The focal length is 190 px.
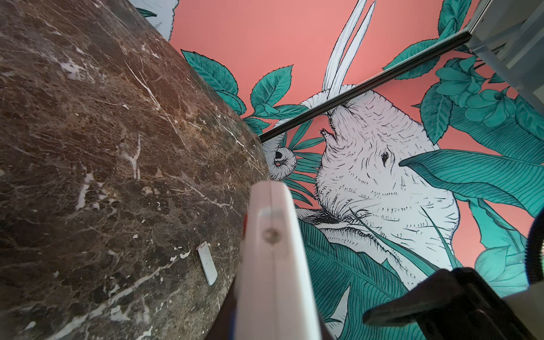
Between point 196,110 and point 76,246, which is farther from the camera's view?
point 196,110

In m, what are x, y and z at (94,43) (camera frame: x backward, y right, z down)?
(-0.271, -0.244, -0.160)

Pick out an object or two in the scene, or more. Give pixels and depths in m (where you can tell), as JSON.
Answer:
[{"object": "remote", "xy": [274, 265]}, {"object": "small cover", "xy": [207, 263], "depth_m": 0.306}]

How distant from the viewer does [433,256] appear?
64.0cm

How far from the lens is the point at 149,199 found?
0.260 m

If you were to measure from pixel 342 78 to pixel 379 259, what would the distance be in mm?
686

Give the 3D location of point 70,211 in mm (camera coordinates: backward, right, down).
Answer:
(-180, -185, 42)

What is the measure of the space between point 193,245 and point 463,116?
98.2 cm

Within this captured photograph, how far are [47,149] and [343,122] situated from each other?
920mm

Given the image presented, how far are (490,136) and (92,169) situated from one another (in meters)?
1.073

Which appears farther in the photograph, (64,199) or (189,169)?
(189,169)

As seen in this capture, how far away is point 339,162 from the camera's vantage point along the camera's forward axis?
0.843 metres

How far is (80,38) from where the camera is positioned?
0.829 ft

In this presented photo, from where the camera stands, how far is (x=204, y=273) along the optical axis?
0.299 m

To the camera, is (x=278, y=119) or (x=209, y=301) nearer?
(x=209, y=301)

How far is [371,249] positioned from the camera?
71.3 cm

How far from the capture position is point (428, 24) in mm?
707

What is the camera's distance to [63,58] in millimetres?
223
